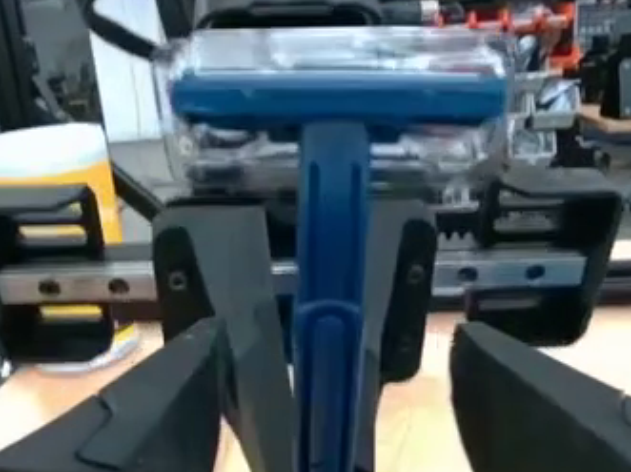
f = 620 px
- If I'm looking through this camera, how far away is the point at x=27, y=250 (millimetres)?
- Close to 173 millimetres.
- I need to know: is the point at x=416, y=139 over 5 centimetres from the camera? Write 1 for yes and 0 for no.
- 1
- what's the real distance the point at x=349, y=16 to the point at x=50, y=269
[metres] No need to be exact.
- I get 0.11 metres.
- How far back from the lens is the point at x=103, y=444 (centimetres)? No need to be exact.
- It's 6 centimetres away.
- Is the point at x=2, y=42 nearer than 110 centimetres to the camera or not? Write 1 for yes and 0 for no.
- 1
